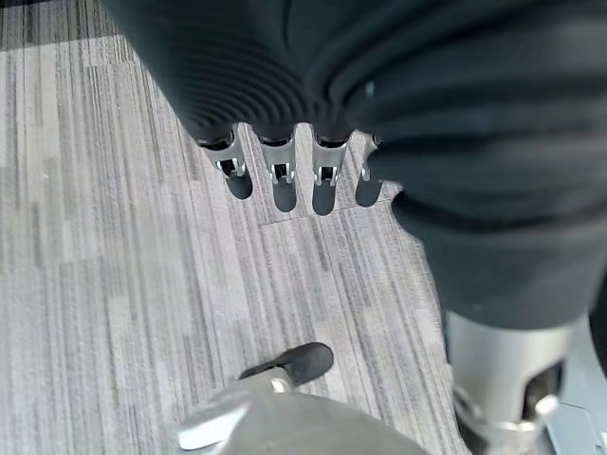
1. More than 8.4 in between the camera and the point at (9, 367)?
Yes
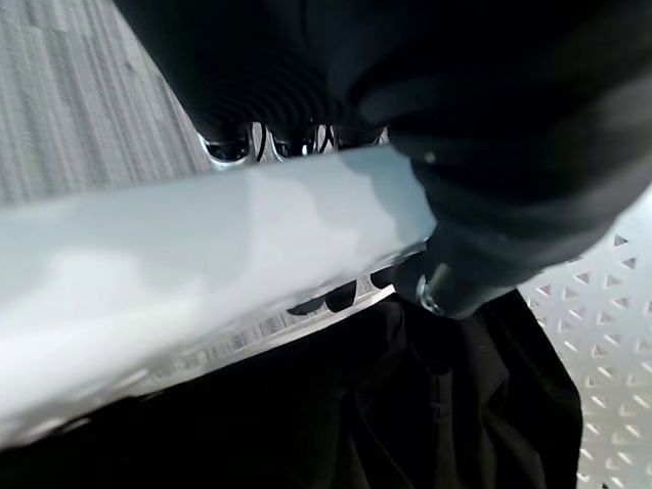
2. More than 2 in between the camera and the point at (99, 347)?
Yes
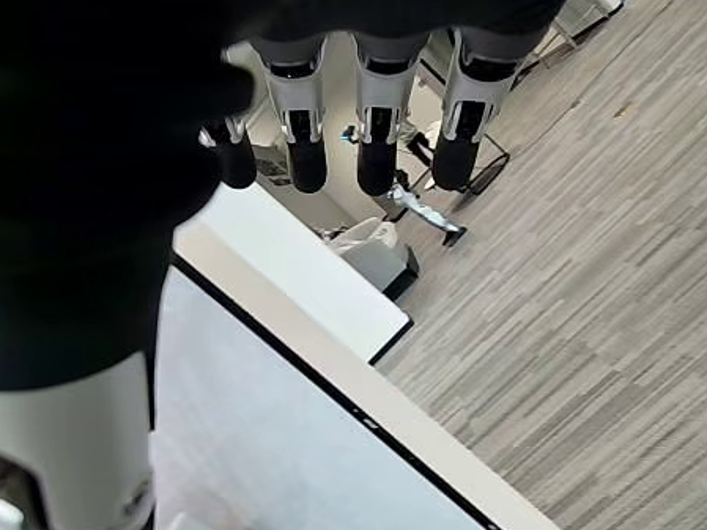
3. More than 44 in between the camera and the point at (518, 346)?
Yes
